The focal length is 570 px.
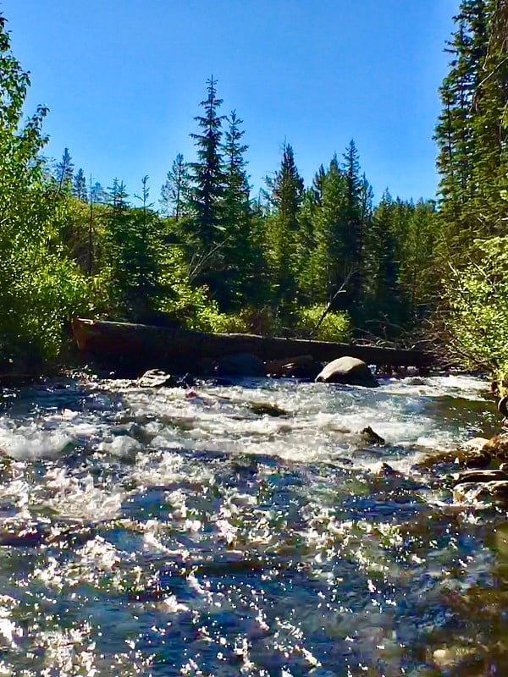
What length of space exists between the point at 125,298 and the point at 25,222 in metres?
7.65

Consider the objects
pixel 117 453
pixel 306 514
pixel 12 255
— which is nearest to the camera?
pixel 306 514

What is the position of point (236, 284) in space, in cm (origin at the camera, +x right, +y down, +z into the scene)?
(-96, -297, 3138)

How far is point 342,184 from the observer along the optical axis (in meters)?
47.8

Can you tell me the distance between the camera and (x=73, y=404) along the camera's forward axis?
13.3 metres

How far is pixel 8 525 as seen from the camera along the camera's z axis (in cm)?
570

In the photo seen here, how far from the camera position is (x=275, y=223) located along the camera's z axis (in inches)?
1854

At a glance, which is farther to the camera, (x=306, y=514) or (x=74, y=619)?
(x=306, y=514)

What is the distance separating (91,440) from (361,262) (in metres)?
39.8

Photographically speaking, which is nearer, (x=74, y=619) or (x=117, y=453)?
(x=74, y=619)

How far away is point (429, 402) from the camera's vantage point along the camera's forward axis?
1523 cm

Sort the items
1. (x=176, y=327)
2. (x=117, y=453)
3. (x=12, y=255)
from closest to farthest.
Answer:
(x=117, y=453) < (x=12, y=255) < (x=176, y=327)

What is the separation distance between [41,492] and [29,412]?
5.67 m

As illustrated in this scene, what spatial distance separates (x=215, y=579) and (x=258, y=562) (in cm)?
52

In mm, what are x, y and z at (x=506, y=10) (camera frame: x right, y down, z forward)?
(4253, -5521, 9547)

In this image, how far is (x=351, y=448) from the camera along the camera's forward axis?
957 centimetres

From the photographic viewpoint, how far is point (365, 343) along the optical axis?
32938 mm

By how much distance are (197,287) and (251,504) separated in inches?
923

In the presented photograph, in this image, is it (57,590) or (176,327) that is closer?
(57,590)

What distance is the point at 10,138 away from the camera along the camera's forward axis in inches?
580

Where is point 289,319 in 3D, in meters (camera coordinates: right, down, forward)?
(2.32, -1.26, 37.44)

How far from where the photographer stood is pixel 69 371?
18438 millimetres

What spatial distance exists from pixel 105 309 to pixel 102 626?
1964cm
